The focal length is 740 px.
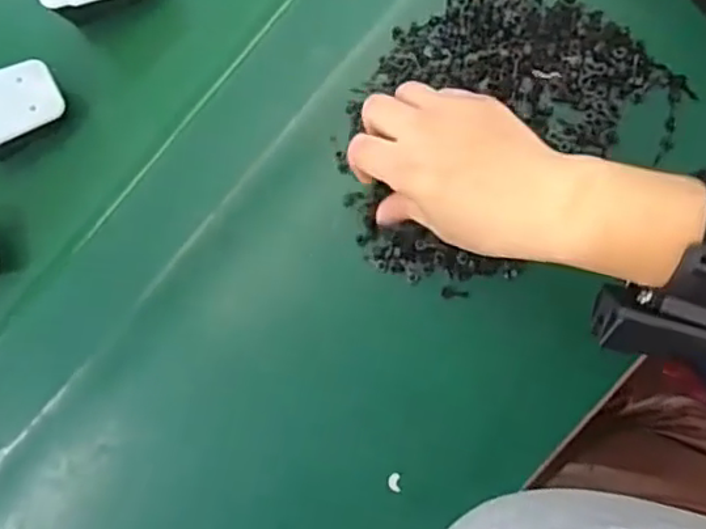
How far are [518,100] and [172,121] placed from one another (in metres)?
0.217

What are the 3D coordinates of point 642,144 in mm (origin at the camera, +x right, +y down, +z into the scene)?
(169, -69, 434)

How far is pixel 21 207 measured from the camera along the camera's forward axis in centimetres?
47.6

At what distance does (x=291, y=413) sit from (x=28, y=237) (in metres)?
0.204

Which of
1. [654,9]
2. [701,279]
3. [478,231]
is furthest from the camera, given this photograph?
[654,9]

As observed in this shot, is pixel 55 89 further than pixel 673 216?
Yes

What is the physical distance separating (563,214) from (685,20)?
0.596 ft

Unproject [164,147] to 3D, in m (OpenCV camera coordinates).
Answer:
(-0.121, -0.074, 0.476)

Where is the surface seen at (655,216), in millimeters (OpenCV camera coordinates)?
(132, -21, 325)

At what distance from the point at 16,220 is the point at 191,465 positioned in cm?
19.3

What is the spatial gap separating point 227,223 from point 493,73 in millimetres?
185

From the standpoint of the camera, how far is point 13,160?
1.550 ft

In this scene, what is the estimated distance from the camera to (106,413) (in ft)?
1.502

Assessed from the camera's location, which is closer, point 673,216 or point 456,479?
point 673,216

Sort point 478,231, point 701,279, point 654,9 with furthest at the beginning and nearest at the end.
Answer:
point 654,9
point 478,231
point 701,279

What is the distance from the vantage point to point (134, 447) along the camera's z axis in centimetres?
46.3

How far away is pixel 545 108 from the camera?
0.437 m

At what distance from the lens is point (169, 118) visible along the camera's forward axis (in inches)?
18.81

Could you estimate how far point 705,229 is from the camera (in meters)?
0.324

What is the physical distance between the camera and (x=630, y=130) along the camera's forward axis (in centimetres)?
43.5

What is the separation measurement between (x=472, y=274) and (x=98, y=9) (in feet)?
0.973

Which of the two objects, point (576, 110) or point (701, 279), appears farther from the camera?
point (576, 110)

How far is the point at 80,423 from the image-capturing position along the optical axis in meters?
0.455
